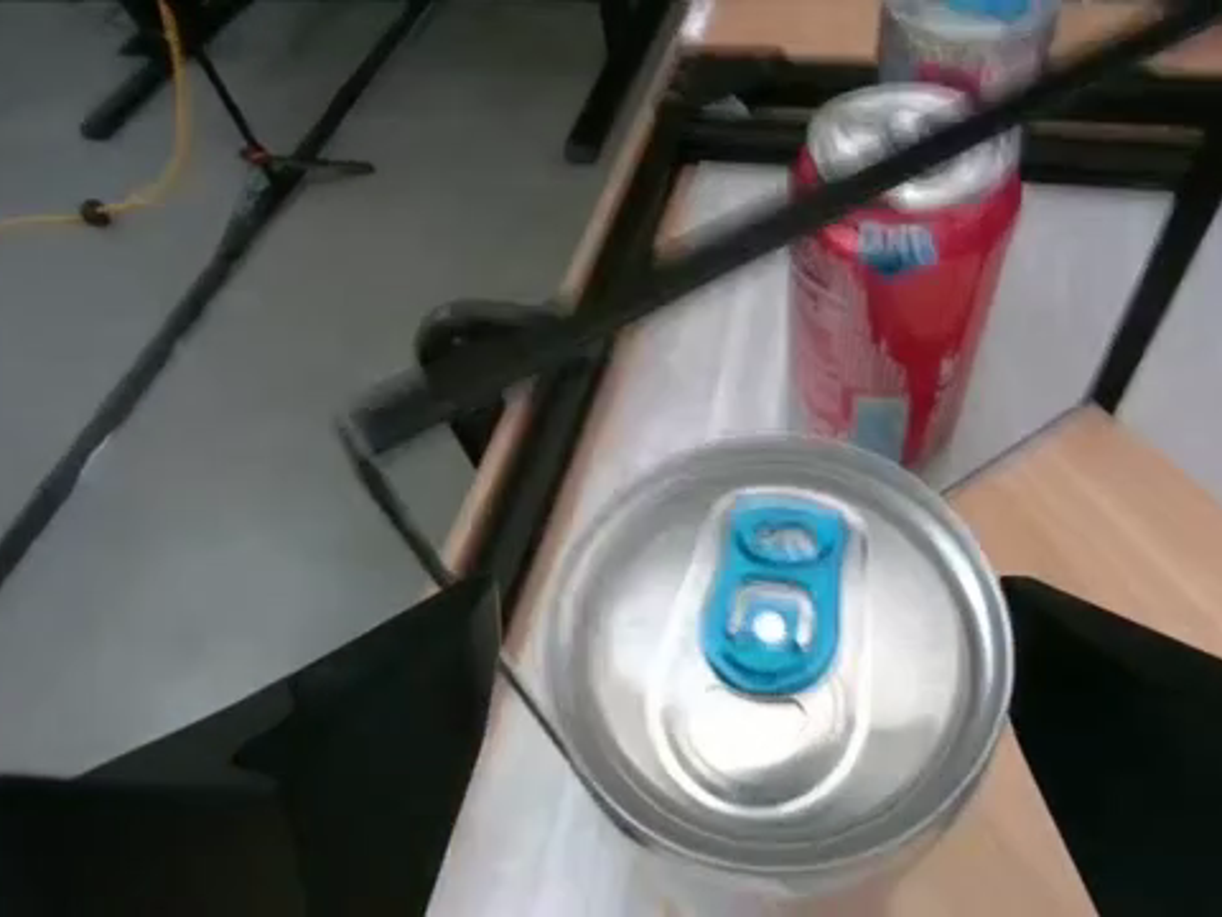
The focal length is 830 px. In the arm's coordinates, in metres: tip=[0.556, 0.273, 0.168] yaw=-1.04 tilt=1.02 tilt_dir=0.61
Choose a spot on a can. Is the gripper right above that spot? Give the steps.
Can: pixel (782, 625)
Spot straight below the gripper: (737, 611)
Gap right in the image ≈ 0.006 m
Gap up in the image ≈ -0.010 m
Image right, in the arm's axes = (cos(yaw), sin(yaw)) = (cos(-1.04), sin(-1.04)) = (0.506, -0.862)
Image up, in the arm's axes = (-sin(yaw), cos(yaw)) = (0.862, 0.506)
Move = gap right · image right + gap up · image up = 0.006 · (0.506, -0.862) + (-0.010) · (0.862, 0.506) = (-0.006, -0.010) m
Target = tip + move = (0.556, 0.273) + (-0.006, -0.010) = (0.550, 0.263) m
Length of the move = √((-0.006)² + (-0.010)²) = 0.012 m
Lined up (within 0.02 m)? 0.012 < 0.02, so yes
